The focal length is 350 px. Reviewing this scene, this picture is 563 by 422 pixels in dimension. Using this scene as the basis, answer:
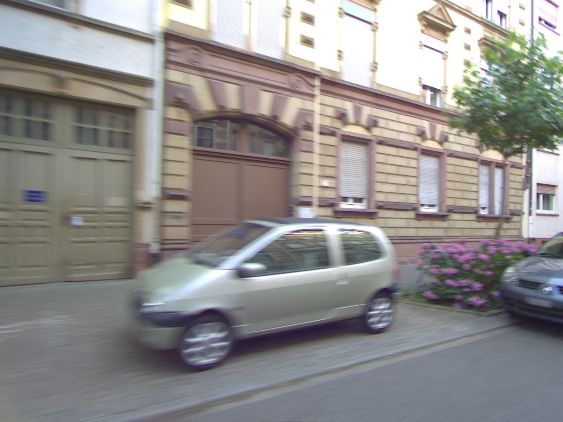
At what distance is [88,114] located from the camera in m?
8.09

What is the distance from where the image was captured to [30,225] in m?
6.60

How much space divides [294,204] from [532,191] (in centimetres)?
1258

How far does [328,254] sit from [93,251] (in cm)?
518

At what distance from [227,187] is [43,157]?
3.61 meters

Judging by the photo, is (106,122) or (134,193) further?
(106,122)

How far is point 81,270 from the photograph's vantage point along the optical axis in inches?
274

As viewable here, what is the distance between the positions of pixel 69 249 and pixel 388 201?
8413 mm

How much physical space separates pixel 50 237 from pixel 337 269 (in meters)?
5.61

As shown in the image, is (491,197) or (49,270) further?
(491,197)

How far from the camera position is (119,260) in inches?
287

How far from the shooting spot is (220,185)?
330 inches

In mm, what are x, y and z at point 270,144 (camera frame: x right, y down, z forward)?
(-332, -1896, 10367)

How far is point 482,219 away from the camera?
1312 centimetres

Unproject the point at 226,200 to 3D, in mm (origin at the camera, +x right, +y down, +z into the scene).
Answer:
(-1308, -232, 8400)

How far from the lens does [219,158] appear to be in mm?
8297

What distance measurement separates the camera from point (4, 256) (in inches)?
251

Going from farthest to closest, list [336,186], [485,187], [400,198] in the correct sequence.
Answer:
[485,187] → [400,198] → [336,186]

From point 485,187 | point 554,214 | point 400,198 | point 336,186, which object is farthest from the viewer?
point 554,214

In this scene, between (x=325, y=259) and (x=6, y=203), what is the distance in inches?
234

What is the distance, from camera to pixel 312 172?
918cm

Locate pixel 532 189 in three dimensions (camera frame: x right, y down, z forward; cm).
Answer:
(1136, -96, 1521)

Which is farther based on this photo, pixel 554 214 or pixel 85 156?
pixel 554 214
